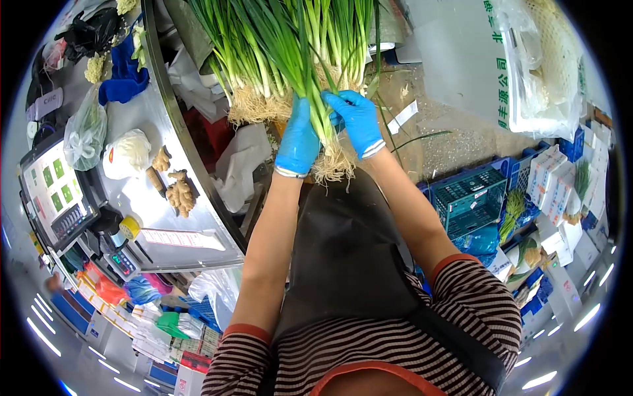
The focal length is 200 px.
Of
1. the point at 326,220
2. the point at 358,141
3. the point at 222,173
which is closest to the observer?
the point at 358,141

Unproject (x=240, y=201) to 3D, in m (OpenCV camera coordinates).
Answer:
(-0.283, 0.022, 0.760)

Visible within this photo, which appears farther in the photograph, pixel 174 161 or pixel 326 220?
pixel 326 220

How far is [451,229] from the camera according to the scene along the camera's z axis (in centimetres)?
143.7

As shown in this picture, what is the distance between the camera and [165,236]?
0.597m

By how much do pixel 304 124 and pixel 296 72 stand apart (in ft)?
0.364

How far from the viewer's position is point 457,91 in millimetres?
1015

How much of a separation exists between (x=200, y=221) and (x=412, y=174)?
1.417m

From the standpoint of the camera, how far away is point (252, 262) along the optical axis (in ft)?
1.109

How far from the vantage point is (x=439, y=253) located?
0.964 ft

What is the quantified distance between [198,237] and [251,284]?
0.391 meters

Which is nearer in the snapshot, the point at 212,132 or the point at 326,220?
the point at 326,220

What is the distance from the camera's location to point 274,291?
0.324m

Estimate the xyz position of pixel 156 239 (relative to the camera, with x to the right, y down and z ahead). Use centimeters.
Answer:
(-61.6, 17.1, 61.5)

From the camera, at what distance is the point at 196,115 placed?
882 millimetres

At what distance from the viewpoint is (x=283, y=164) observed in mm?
358

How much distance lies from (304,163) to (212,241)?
442 millimetres

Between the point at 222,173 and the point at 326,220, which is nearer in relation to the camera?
the point at 326,220

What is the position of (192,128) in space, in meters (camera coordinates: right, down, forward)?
(-0.633, -0.353, 0.891)

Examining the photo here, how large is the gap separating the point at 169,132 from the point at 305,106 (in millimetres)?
356

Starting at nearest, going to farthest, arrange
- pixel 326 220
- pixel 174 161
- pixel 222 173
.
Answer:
pixel 174 161, pixel 326 220, pixel 222 173

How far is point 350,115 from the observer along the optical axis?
0.329 m

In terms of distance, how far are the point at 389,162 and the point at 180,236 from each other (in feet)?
2.242
